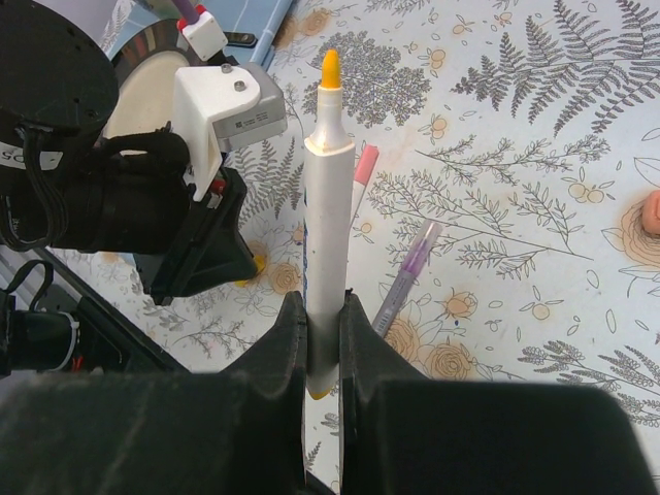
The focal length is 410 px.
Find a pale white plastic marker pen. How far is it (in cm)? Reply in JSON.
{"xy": [328, 146], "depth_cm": 9.3}
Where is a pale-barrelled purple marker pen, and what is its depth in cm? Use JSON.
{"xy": [429, 231], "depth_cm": 27.9}
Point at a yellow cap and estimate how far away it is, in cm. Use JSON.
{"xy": [331, 71], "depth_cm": 8.7}
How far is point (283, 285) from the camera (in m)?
0.34
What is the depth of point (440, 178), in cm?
28.9
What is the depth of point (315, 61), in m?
0.38
